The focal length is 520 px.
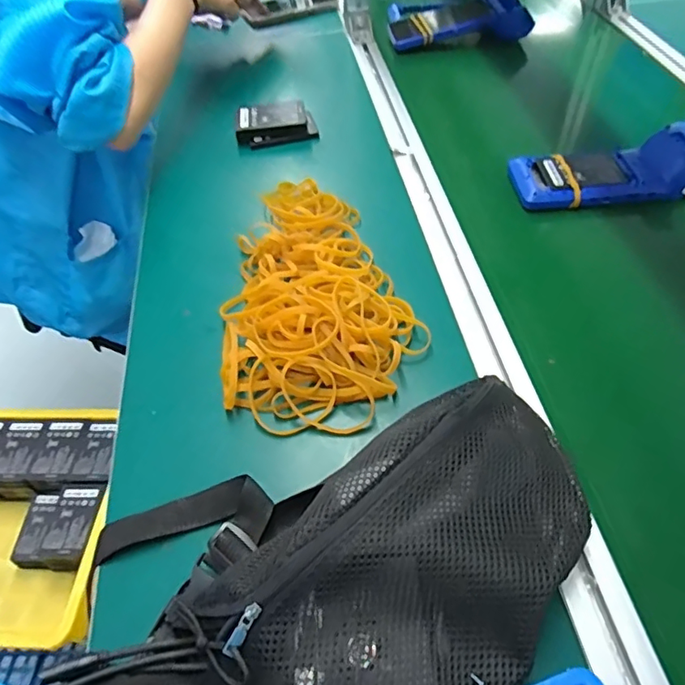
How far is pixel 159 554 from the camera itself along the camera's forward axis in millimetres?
363

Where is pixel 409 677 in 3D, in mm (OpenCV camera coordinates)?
(35, 171, 269)

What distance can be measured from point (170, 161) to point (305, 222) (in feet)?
0.74

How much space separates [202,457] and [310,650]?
0.18 metres

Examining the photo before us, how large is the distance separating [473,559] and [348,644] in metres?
0.08

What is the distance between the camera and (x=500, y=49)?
81.6cm

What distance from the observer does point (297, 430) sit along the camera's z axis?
41.2 cm

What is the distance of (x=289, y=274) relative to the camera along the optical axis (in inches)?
19.00

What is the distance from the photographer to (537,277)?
43.74 inches

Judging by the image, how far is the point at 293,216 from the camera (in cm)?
54.6

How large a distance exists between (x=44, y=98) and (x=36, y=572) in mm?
574

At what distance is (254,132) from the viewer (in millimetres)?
652

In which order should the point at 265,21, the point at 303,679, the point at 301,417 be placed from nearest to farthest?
the point at 303,679, the point at 301,417, the point at 265,21

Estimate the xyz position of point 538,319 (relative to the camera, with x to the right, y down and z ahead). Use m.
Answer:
(0.432, -0.050, 1.126)

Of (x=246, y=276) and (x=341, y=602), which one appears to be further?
(x=246, y=276)

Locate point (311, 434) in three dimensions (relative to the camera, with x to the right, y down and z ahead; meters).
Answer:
(-0.024, 0.073, 0.418)

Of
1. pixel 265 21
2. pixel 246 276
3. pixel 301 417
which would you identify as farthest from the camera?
pixel 265 21

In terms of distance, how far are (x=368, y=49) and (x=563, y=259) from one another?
57.1 centimetres

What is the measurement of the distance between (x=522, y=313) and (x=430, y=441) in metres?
0.91

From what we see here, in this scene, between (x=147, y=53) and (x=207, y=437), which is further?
(x=147, y=53)

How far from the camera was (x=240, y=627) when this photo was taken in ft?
0.90

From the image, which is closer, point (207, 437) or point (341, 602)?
point (341, 602)

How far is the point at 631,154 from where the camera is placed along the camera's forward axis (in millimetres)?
567
